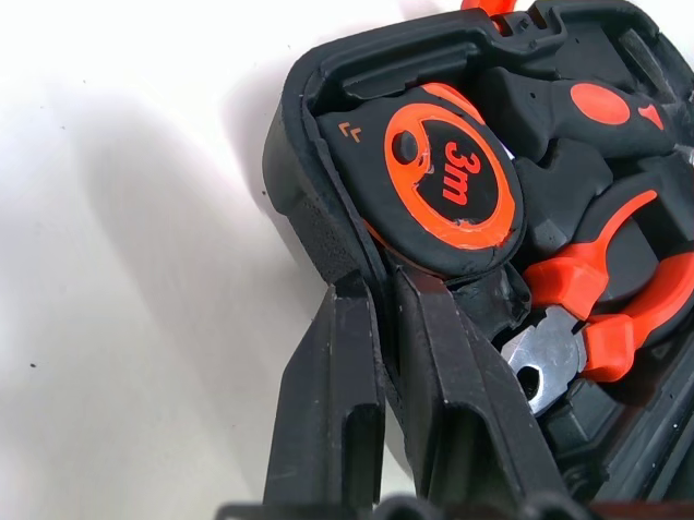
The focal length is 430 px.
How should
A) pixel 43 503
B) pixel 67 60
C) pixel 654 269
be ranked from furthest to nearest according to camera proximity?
pixel 654 269, pixel 67 60, pixel 43 503

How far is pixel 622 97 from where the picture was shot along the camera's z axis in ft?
0.53

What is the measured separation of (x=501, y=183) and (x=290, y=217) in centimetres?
5.9

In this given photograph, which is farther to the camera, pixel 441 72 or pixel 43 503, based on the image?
pixel 441 72

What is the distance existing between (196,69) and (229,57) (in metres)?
0.01

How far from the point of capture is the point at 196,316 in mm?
109

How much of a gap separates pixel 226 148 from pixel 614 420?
0.433ft

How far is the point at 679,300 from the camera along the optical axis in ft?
0.45

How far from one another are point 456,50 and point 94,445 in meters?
0.14

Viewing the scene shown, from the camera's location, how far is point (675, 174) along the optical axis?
0.529 feet

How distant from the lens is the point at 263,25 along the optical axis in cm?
14.1

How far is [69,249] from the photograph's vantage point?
0.10 meters

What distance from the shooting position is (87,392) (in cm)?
9.6

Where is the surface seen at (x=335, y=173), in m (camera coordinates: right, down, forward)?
(-0.003, -0.019, 0.095)

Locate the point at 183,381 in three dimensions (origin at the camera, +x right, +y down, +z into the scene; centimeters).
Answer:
(-3.9, 2.9, 10.4)

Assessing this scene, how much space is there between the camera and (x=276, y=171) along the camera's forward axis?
10.7 centimetres
